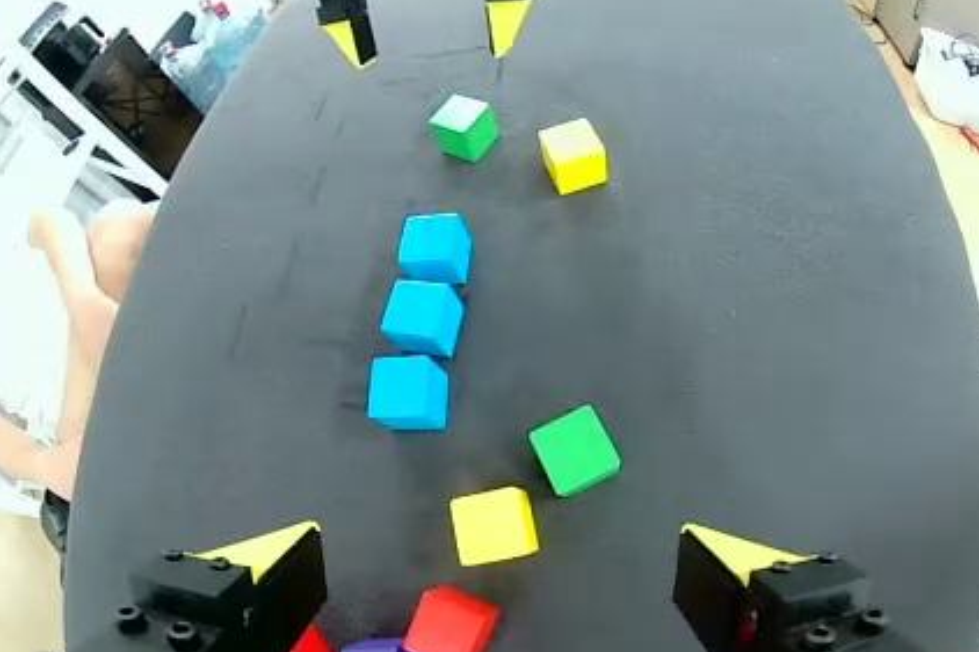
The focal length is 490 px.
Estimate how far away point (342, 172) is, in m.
0.334
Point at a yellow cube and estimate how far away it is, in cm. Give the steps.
Position in the image: (492, 518)
Edge pixels: (456, 532), (532, 519)
Apparent span = sqrt((532 - 456)^2 + (532 - 519)^2) = 77 px
Real span ≈ 3.3 cm
Depth = focal length * real span / apparent span = 490 * 3.3 / 77 = 21.0 cm
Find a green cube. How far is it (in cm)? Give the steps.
Position in the image: (576, 448)
Edge pixels: (559, 419), (593, 485)
Apparent span = sqrt((593 - 559)^2 + (485 - 419)^2) = 74 px
Real span ≈ 3.2 cm
Depth = focal length * real span / apparent span = 490 * 3.2 / 74 = 21.2 cm
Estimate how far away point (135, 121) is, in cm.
173.7
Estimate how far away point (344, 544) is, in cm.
23.9
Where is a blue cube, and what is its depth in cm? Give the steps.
Position in the image: (411, 384)
Edge pixels: (370, 393), (448, 393)
Apparent span = 448 - 370 = 78 px
Real span ≈ 3.9 cm
Depth = focal length * real span / apparent span = 490 * 3.9 / 78 = 24.5 cm
